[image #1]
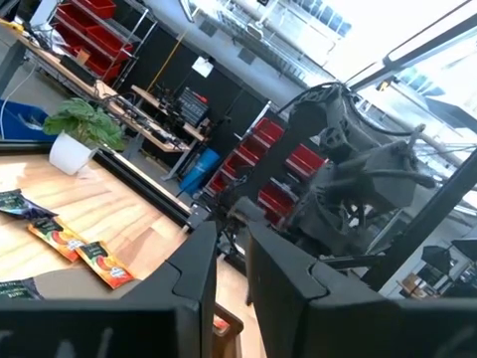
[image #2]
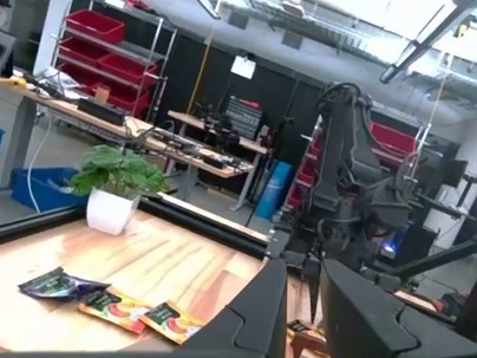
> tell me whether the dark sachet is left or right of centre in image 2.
left
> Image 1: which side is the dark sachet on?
left
